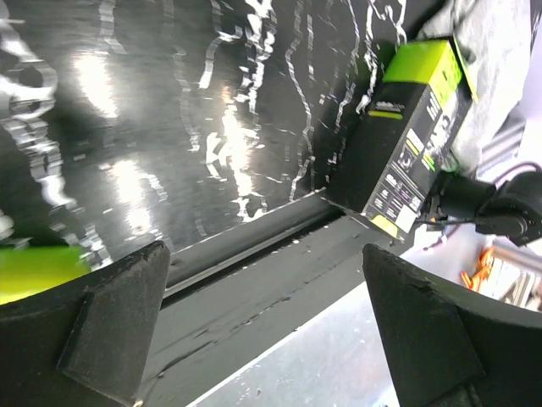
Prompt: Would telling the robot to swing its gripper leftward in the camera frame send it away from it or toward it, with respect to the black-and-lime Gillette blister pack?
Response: away from it

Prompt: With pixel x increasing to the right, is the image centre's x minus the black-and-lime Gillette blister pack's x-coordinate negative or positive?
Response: negative

